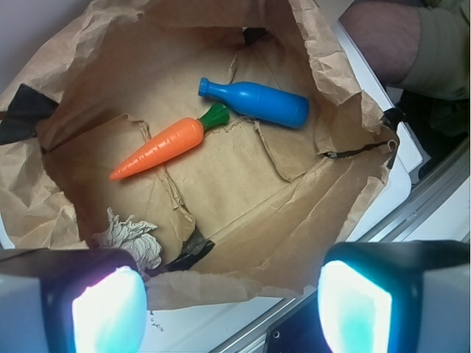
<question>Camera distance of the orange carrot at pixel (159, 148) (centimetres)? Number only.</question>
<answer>22.1</answer>
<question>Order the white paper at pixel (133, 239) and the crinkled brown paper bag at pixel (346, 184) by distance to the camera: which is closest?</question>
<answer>crinkled brown paper bag</answer>
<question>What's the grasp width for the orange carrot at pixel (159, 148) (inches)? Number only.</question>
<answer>1.0</answer>
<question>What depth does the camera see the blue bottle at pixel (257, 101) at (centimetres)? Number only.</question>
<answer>23.4</answer>
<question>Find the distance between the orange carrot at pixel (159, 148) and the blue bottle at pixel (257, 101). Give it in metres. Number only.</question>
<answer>0.104</answer>
